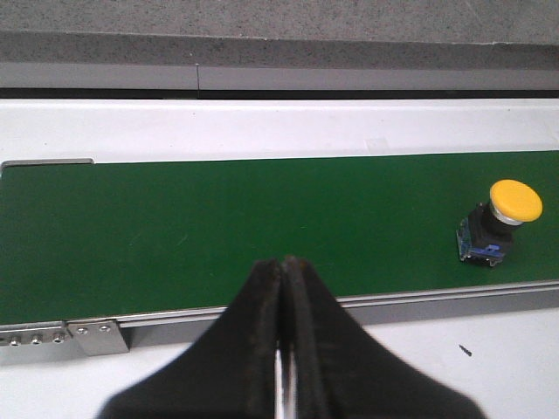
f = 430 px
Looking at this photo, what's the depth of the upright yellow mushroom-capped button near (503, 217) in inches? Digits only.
12.8
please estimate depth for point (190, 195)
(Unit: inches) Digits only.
15.1
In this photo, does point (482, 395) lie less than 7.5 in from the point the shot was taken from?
no
